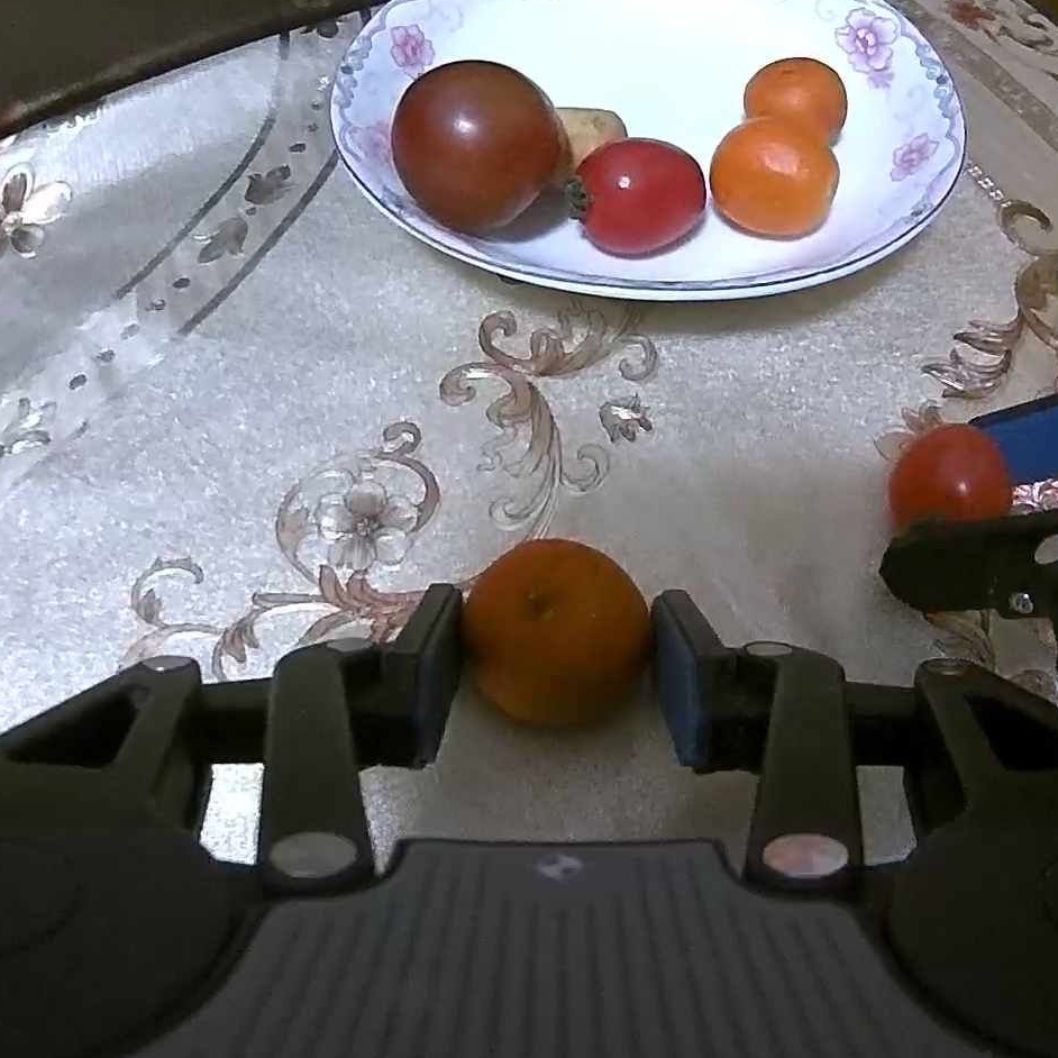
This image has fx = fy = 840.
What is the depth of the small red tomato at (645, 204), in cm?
21.0
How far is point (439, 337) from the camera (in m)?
0.209
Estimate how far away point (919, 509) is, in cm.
16.1
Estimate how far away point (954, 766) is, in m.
0.070
